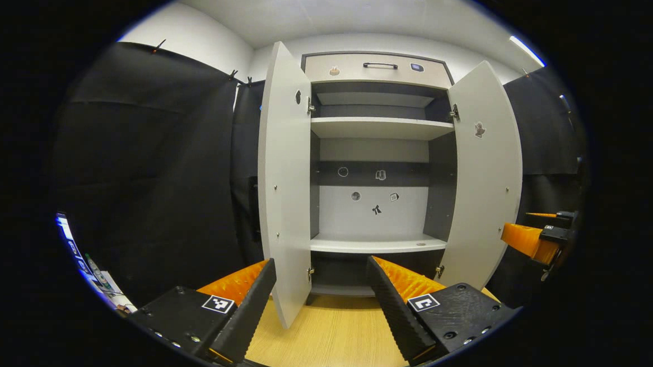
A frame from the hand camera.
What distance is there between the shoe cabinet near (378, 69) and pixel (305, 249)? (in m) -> 0.687 m.
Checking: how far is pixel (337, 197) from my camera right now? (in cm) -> 78.1 cm.
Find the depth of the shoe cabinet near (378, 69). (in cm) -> 45.1 cm.
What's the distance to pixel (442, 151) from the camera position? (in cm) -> 55.7 cm.
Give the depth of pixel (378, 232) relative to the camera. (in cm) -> 77.1 cm.
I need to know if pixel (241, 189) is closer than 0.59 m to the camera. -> No.
